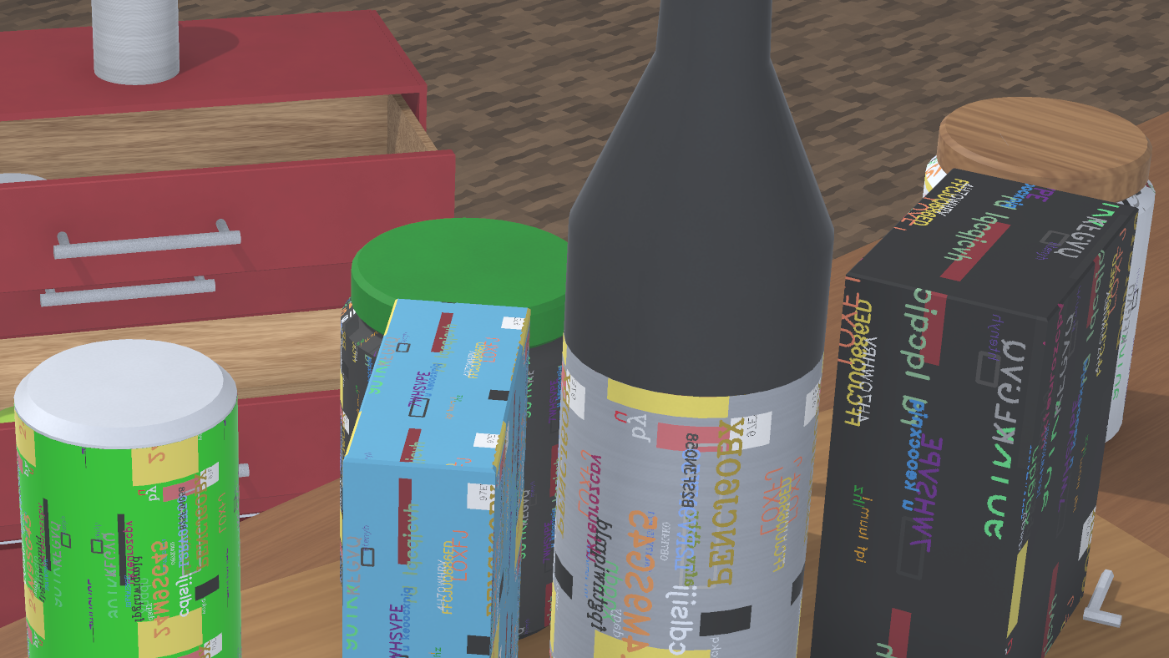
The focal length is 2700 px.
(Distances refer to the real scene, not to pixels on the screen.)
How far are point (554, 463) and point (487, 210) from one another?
2.515 m

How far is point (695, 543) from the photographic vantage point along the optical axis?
772mm

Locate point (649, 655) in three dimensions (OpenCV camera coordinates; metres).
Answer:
(0.019, 0.096, 0.790)

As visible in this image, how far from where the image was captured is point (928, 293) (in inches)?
32.29

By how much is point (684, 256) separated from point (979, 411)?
13.9cm

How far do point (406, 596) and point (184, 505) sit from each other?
0.146 m

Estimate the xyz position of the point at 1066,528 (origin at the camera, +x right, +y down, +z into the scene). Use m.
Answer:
(0.161, 0.067, 0.900)

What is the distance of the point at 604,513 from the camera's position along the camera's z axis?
2.553 ft

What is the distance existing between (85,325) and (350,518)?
67.63 inches

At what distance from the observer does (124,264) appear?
86.00 inches

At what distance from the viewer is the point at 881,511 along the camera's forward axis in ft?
2.813

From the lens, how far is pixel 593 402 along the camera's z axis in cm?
76.7

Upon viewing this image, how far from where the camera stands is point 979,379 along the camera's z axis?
82.4 centimetres

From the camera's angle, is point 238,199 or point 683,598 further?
point 238,199

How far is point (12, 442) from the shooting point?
7.213 feet

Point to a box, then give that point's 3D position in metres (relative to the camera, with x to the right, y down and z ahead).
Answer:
[971,422], at (0.119, 0.029, 0.831)

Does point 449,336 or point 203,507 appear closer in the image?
point 449,336

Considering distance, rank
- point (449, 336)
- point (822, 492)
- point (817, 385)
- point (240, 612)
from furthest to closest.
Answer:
point (822, 492) → point (240, 612) → point (817, 385) → point (449, 336)
